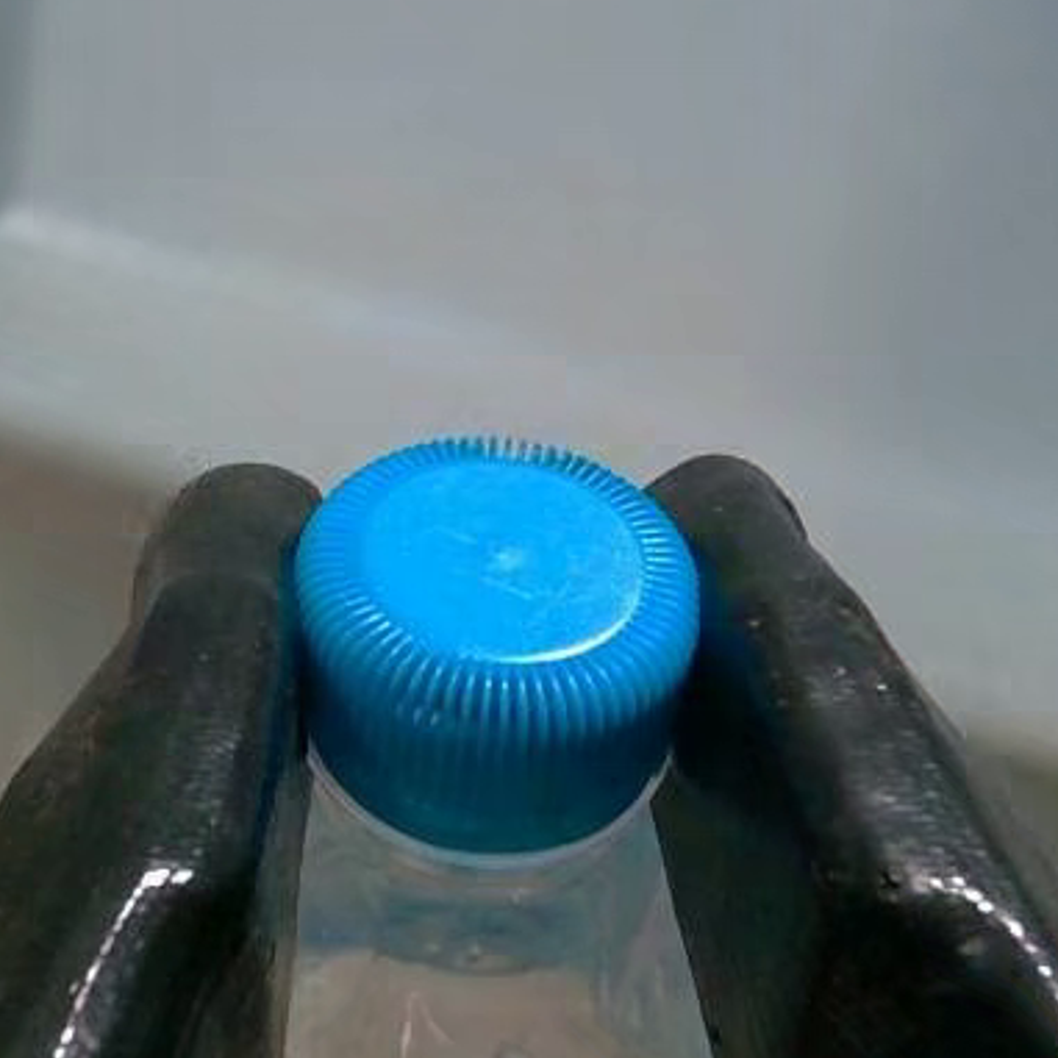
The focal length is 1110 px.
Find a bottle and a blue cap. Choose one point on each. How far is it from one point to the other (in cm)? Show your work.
Bottle: pixel (509, 753), depth ≈ 7.2 cm
Blue cap: pixel (495, 592), depth ≈ 7.7 cm
Offset across the image ≈ 1.0 cm
Depth offset = 7.7 − 7.2 = 0.5 cm
Distance = √(offset across the image² + depth offset²) = √(1.0² + 0.5²) = 1.1 cm
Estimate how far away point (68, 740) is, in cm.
6.4
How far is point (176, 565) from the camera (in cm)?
7.8
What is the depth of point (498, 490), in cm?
8.6
